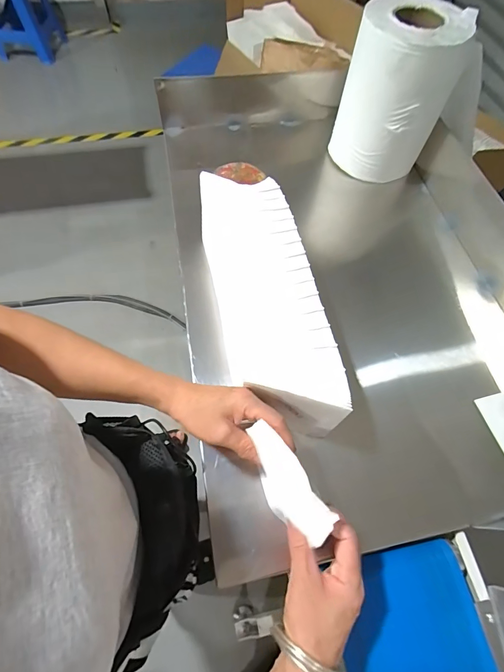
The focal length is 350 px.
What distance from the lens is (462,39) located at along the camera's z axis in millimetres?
492

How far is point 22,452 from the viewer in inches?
7.85

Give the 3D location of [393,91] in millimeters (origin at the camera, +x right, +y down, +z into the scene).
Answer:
(227, -392, 544)

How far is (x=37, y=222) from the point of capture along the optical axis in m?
1.692

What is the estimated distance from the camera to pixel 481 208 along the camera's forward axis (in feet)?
1.932

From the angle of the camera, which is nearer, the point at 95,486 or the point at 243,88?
the point at 95,486

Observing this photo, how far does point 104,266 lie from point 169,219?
380 millimetres

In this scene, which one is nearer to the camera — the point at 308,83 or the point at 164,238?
the point at 308,83

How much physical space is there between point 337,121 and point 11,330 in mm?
680

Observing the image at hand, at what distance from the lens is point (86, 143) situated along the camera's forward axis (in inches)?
85.63

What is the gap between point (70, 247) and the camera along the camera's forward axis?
1650 millimetres

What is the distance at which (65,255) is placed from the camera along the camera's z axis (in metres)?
1.622

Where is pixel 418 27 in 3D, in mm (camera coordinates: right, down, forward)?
(250, -465, 508)

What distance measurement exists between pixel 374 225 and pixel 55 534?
76.6cm

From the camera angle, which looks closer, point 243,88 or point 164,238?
point 243,88

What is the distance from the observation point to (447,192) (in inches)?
25.49

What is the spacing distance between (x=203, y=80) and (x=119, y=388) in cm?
66.5

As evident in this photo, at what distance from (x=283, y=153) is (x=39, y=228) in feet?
4.527

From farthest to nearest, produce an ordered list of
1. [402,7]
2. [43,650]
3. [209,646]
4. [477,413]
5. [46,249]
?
[46,249], [209,646], [402,7], [477,413], [43,650]

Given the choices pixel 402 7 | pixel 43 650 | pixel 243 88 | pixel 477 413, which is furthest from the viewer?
pixel 243 88

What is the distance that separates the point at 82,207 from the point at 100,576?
187.5cm

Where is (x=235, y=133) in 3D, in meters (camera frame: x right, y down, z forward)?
(-0.037, -0.447, 0.754)

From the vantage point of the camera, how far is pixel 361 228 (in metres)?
0.766
